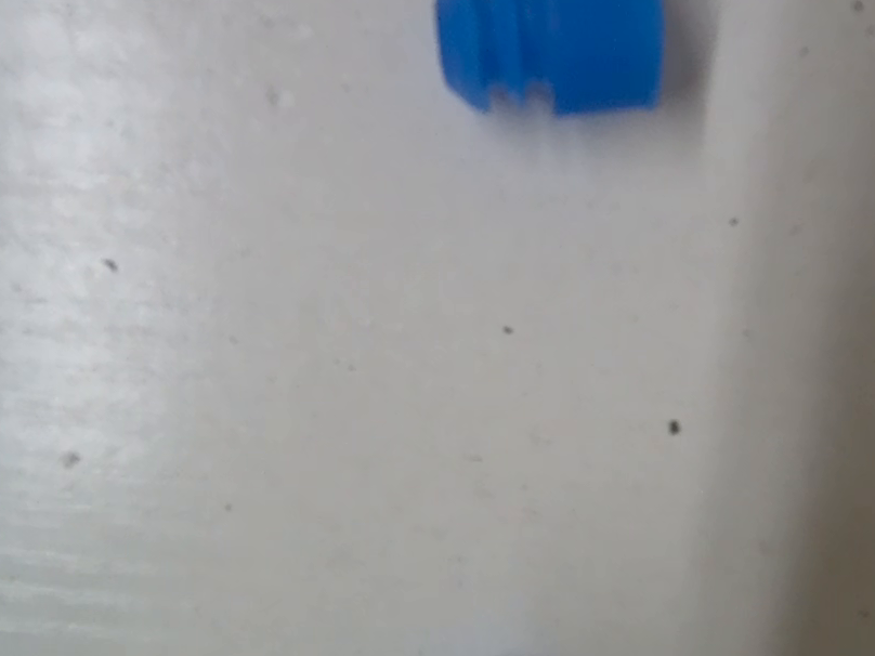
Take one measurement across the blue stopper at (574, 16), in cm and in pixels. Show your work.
Actual size ≈ 2.1 cm
Opposite edges: (438, 29), (662, 9)
Apparent size = sqrt((662 - 438)^2 + (29 - 9)^2) = 225 px
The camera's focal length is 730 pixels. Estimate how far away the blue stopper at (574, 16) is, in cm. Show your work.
Distance = focal length * actual size / apparent size = 730 * 2.1 / 225 = 6.8 cm
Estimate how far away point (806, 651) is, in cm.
10.0
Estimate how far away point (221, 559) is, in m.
0.091
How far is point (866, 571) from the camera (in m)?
0.098
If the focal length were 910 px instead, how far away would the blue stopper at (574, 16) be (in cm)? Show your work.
Distance = focal length * actual size / apparent size = 910 * 2.1 / 225 = 8.5 cm
